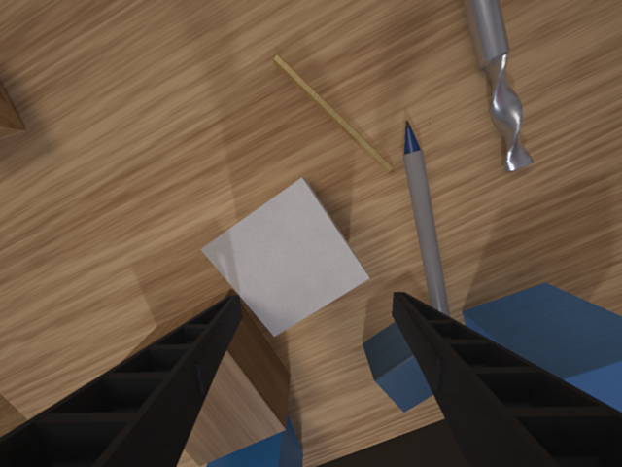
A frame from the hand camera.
What is the true 3D distance from the pen located at <425, 221> to the block located at <396, 368>?
My estimate is 0.081 m.
nearer the camera? the pen located at <425, 221> or the cube located at <287, 258>
That would be the cube.
How far does the block located at <396, 368> lie from the point of view of this shot?
Somewhere near 0.123 m.
Which has more distance from the camera: the spot at <590, 291> or the spot at <522, 157>?
The spot at <590, 291>.
What distance is the spot at <293, 382> from the camera at?
I'd estimate 0.161 m.
what is distance of the spot at <609, 88> to the camera
0.118 m, roughly.
whats closer to the camera the spot at <10, 428> or the spot at <558, 199>
Should be the spot at <558, 199>.
Estimate the camera's range to the spot at <395, 271>.
Somewhere near 0.142 m.
